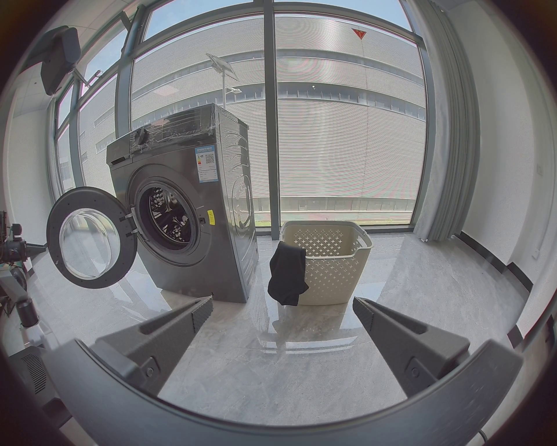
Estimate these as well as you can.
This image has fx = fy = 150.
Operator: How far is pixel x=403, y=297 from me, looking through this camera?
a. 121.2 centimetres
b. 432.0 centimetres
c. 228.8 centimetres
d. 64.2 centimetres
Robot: d
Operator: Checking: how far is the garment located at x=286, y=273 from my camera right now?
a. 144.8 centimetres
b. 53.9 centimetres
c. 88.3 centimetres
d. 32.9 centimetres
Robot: b
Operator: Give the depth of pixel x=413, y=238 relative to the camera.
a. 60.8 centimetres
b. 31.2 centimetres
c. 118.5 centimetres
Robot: c
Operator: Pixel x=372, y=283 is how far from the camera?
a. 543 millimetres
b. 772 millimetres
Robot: b
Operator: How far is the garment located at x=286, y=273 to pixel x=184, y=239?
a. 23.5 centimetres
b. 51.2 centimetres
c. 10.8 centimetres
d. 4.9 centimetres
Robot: b
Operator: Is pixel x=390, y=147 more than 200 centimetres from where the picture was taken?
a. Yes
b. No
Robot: b
